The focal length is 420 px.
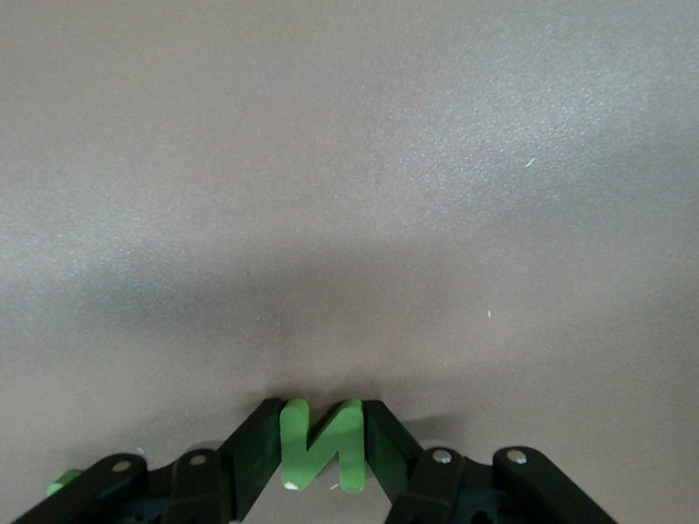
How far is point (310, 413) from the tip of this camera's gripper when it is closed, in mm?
13

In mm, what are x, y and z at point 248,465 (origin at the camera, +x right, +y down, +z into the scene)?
(-29, 57, 118)

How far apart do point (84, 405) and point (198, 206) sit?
87 millimetres

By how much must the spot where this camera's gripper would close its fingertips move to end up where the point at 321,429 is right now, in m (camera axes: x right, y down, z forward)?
(0.000, -0.002, -0.018)

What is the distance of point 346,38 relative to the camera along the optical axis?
140 millimetres

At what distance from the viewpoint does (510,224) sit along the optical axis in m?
0.143

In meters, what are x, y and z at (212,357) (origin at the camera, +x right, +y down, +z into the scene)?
(-0.050, 0.034, 0.153)

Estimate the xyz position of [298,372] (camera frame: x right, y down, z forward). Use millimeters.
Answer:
(-19, 39, 152)

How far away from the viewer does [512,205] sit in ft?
0.467

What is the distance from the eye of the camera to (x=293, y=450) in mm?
143

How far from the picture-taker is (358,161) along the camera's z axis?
0.143 m

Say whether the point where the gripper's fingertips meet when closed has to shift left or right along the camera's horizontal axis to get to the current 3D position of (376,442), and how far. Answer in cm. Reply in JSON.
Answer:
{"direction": "right", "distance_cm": 1.8}

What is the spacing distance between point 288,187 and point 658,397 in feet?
0.486

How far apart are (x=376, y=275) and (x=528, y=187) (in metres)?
0.059

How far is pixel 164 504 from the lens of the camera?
4.03 inches

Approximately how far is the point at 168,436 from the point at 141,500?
6.0 centimetres

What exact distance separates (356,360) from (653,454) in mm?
110

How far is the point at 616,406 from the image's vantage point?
147mm

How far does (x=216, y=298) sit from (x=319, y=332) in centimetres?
3.8

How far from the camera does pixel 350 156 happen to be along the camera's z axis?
14.3 cm

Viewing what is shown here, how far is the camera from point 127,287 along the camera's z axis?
0.497 feet
